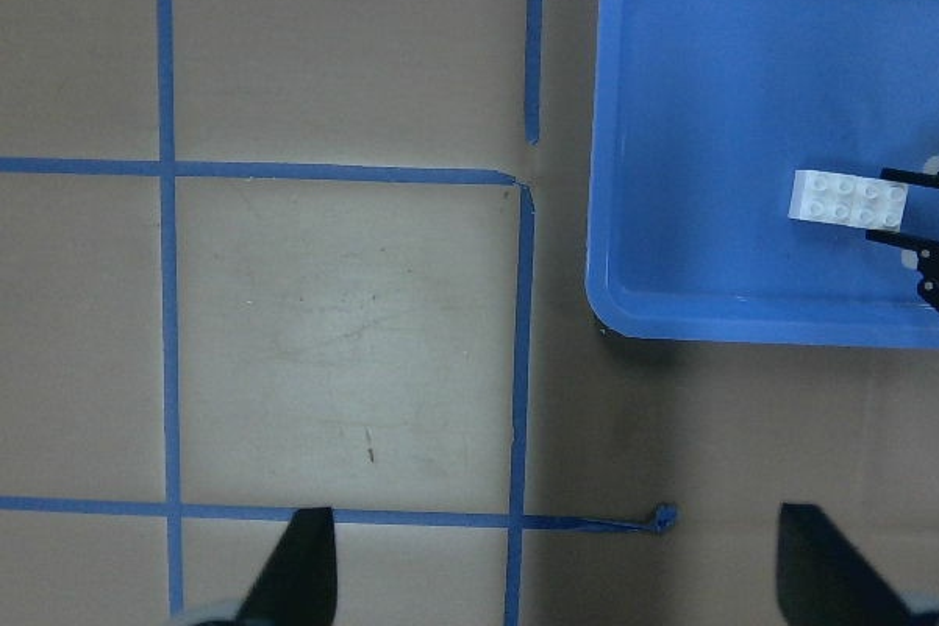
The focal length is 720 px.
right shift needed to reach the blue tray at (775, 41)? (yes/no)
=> Yes.
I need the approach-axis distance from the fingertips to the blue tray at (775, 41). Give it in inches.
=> 12.8
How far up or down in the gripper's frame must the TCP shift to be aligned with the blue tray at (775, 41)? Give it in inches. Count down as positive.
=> -6.4
